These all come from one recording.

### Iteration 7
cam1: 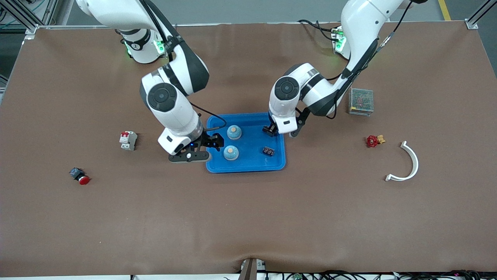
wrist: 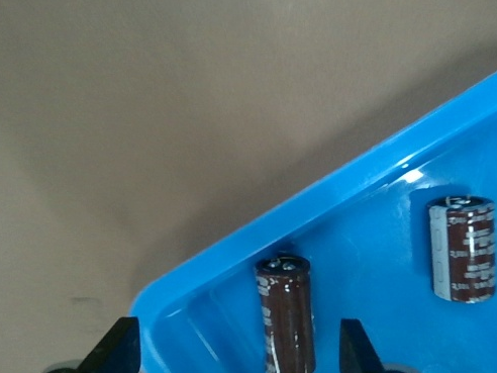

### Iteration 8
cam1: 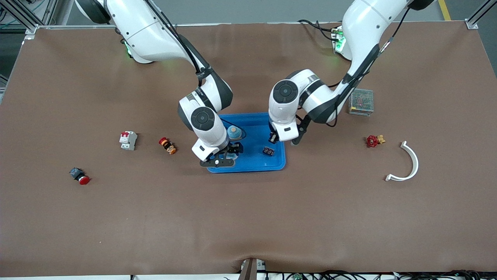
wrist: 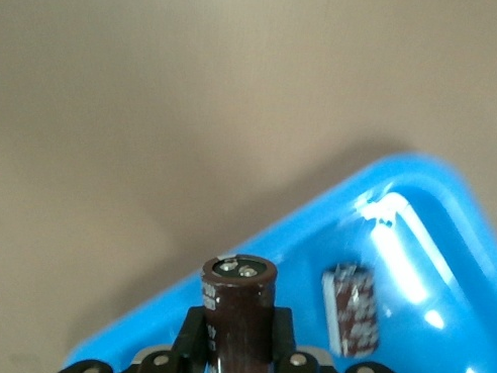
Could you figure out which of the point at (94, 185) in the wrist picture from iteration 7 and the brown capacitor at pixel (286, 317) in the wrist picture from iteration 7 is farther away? The point at (94, 185) in the wrist picture from iteration 7
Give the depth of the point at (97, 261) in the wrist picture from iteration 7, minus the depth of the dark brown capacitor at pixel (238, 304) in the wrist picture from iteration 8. 10.3 cm
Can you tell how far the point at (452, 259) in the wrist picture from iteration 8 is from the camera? 22.7 cm
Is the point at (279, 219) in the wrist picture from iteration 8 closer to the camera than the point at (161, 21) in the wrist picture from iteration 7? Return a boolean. False
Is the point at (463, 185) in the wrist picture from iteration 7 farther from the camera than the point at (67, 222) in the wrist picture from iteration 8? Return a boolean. False
